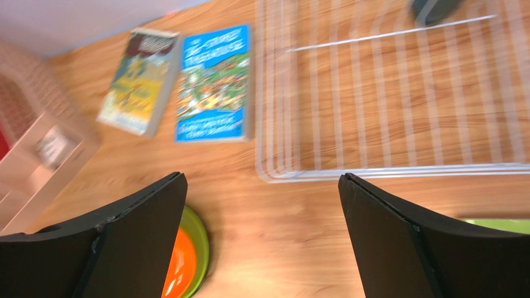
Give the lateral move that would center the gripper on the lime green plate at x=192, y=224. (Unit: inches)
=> Maybe 4.3 in left.
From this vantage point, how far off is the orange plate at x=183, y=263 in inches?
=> Looks like 15.8 in.
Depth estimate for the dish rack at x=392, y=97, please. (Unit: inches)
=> That's 15.1 in.
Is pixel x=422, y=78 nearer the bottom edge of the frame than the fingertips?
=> No.
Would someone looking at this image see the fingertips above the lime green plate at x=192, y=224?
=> Yes.
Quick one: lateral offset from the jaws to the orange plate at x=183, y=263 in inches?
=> Something like 4.6 in left.
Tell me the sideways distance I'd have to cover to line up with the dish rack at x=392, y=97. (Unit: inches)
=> My estimate is 7.4 in right.
